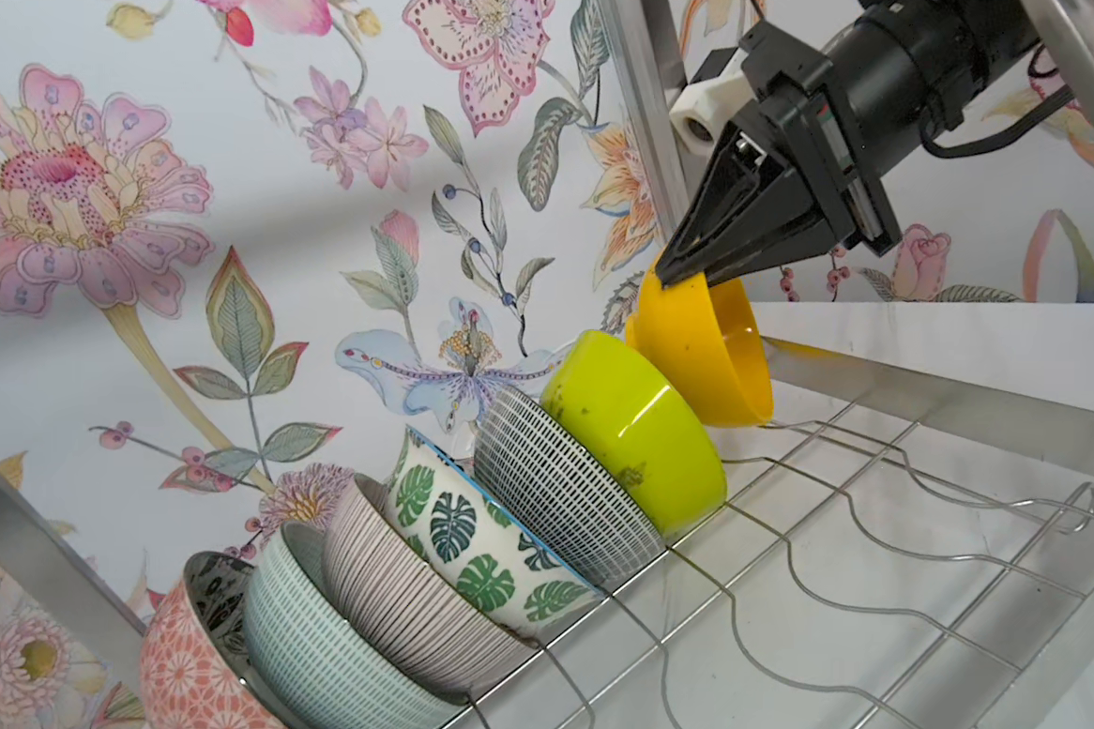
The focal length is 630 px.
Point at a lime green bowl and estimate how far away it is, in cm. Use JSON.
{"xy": [639, 437], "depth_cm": 27.5}
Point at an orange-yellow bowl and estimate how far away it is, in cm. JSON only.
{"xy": [706, 357], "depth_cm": 31.9}
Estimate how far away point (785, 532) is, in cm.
36.1
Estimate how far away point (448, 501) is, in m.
0.249
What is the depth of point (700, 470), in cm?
28.4
